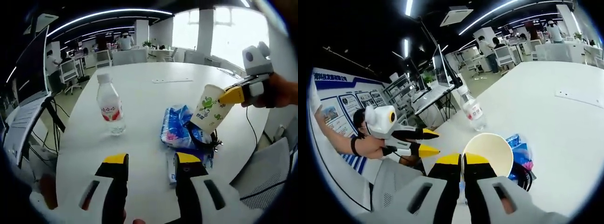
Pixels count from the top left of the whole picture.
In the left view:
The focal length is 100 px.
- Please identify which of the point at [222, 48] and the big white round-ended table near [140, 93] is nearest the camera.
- That's the big white round-ended table near [140, 93].
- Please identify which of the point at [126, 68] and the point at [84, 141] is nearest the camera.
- That's the point at [84, 141].
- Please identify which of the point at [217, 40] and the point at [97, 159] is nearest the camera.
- That's the point at [97, 159].
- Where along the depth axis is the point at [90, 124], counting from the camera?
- Estimated at 29.3 centimetres.
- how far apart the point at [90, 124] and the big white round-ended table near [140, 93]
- The distance is about 26.4 centimetres.
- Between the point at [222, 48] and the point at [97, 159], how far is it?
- Approximately 320.0 centimetres.
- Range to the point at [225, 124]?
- It's 30.9 centimetres away.
